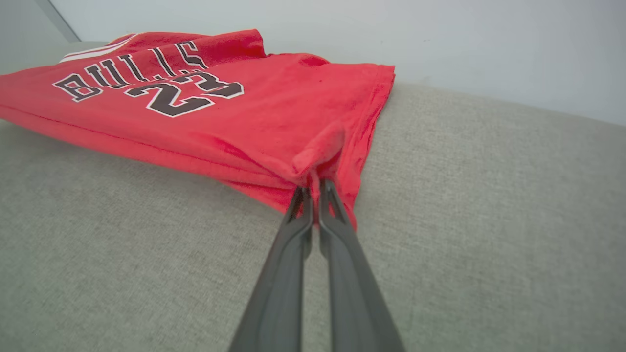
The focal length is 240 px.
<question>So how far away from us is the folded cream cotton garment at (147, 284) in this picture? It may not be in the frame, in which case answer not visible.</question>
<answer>not visible</answer>
<question>I want to know how far the garment at (234, 113) is from the camera. It may not be in the frame, in which case answer not visible.</question>
<answer>208 mm or so.</answer>
